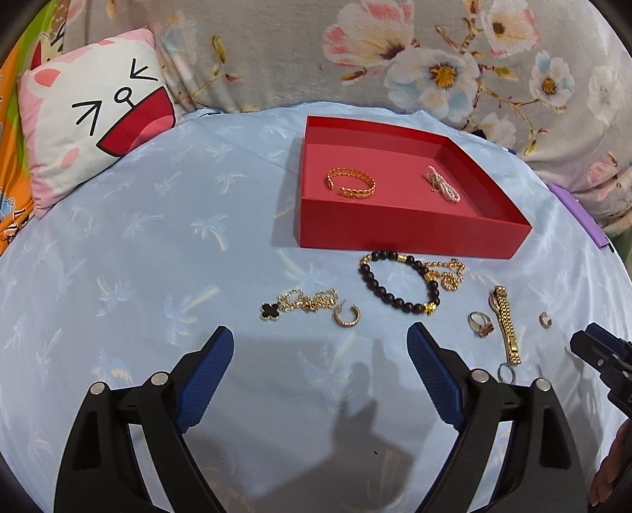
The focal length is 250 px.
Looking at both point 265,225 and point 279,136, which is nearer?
point 265,225

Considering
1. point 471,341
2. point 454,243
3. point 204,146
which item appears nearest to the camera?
point 471,341

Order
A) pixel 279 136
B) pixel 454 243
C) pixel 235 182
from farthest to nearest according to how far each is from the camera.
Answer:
1. pixel 279 136
2. pixel 235 182
3. pixel 454 243

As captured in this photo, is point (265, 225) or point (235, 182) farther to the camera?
point (235, 182)

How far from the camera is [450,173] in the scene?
0.35 metres

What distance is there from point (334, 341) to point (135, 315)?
0.15 meters

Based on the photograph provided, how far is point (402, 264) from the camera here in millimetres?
203

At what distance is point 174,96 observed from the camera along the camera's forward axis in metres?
0.44

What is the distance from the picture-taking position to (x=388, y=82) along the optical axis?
0.42 m

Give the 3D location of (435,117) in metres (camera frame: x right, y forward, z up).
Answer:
(0.282, 0.472, 0.329)

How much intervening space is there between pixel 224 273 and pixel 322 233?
0.270ft

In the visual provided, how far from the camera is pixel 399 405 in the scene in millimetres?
122

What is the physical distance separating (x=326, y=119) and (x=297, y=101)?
8.08 inches

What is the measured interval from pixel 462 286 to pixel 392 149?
10.63 inches

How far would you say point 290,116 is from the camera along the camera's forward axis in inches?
16.62

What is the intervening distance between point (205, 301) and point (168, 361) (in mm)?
51

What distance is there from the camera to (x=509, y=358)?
0.452ft

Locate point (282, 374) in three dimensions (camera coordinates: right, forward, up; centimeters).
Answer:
(-2.0, 13.3, -6.9)

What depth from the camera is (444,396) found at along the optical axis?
6.9cm

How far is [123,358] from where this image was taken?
121 millimetres

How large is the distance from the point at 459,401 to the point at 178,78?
0.68 m

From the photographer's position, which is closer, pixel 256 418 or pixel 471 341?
pixel 256 418

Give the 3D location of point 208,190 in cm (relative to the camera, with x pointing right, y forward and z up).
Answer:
(-12.5, 26.4, 7.7)
